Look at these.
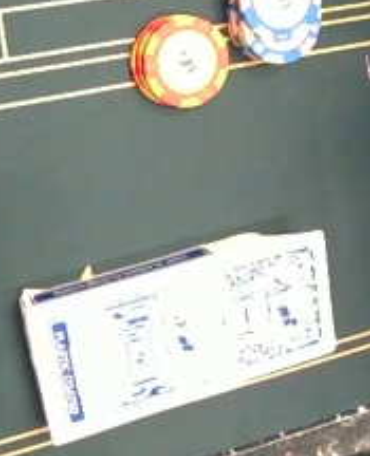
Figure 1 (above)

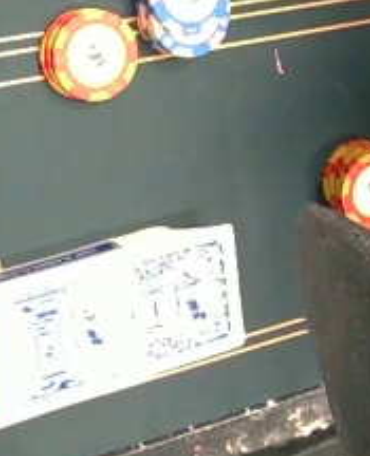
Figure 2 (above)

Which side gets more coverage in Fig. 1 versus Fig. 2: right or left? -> Left
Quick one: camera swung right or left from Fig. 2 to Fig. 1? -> Left
